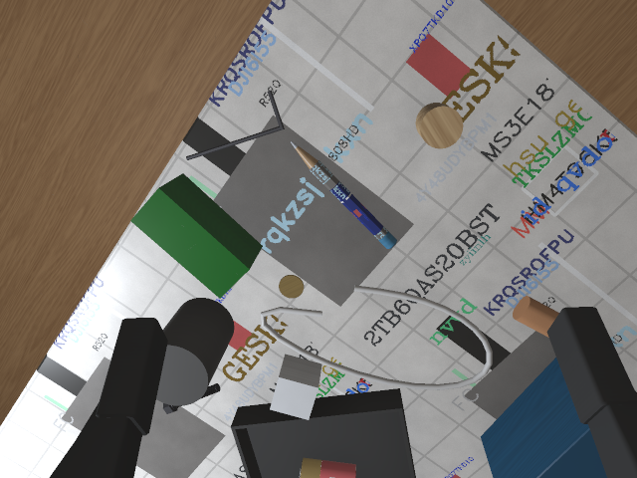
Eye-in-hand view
At what distance from the camera does the hex key at 247,137 appear, in inches? A rough figure will do. Leave out the unit. -> 14
Find the depth of the surface at 172,119. (in inches) A rough figure will do. Leave out the unit. -> 49
farther from camera: the cylinder at 439,124 or the coin at 291,286? -> coin
quick q: the surface at 341,365 farther from cam than the block at 198,234? Yes or no? -> Yes.
